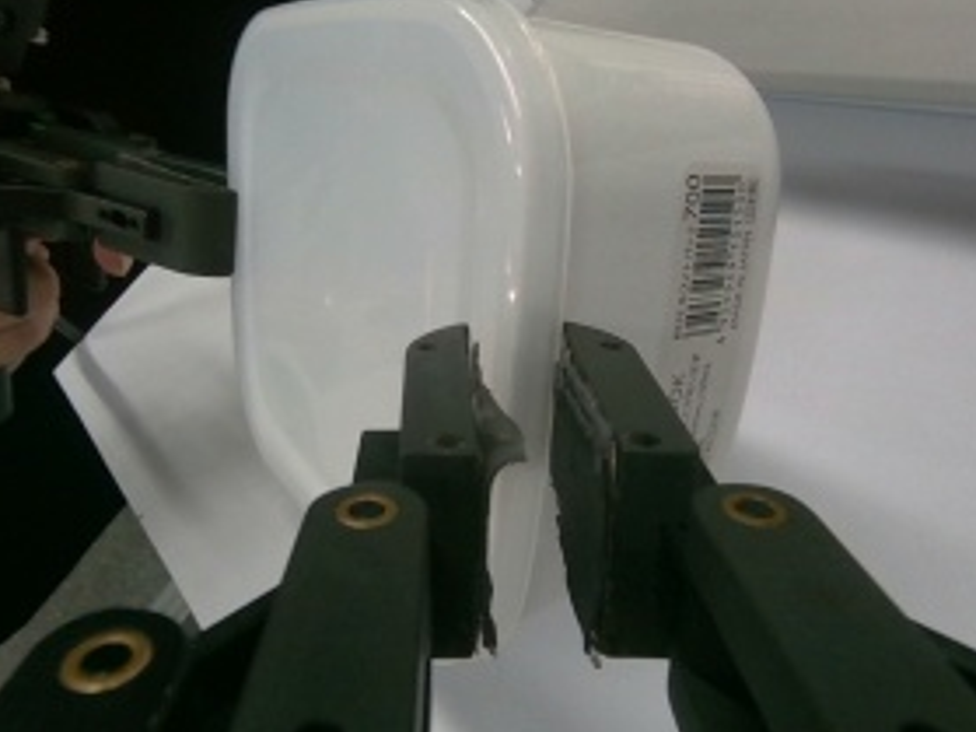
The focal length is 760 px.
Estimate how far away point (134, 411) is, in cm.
42.4
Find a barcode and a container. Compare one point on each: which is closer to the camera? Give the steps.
Barcode: at (715, 190), depth ≈ 14.0 cm
Container: at (505, 166), depth ≈ 10.8 cm
Depths: 10.8 < 14.0
Closer to the camera: container
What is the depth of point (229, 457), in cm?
35.3
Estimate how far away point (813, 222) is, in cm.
24.9
